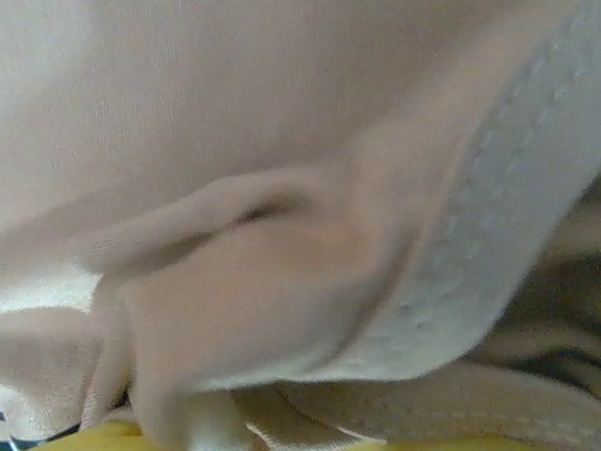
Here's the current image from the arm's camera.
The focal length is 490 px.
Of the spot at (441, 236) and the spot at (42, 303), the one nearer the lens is the spot at (441, 236).
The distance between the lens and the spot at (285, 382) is 8 centimetres.
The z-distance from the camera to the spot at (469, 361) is 8 centimetres.
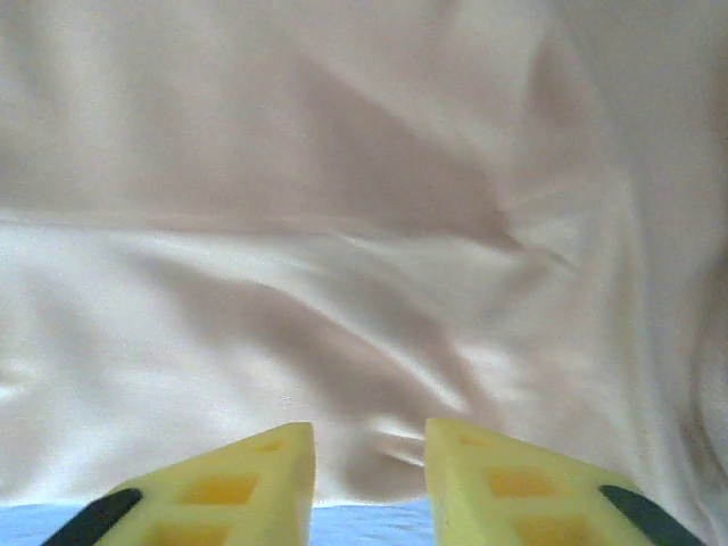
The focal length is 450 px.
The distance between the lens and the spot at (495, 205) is 11 centimetres.
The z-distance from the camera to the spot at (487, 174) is 11 centimetres.
